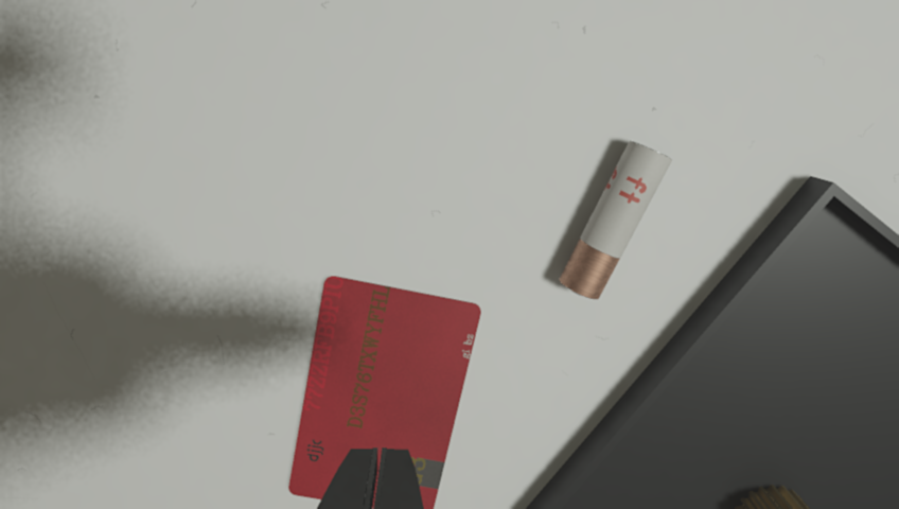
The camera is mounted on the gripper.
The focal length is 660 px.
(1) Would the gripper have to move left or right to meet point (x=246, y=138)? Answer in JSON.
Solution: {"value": "left"}
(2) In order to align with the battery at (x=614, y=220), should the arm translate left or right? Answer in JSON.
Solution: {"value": "right"}
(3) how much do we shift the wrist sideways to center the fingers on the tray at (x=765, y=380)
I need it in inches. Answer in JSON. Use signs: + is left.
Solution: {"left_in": -5.0}
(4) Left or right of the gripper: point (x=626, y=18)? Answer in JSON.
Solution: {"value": "right"}
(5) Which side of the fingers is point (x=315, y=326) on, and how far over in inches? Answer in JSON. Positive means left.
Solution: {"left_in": 1.2}
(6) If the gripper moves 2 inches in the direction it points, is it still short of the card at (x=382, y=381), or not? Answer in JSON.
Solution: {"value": true}
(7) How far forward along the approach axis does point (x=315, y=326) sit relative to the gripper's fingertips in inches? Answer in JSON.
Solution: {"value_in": 3.6}
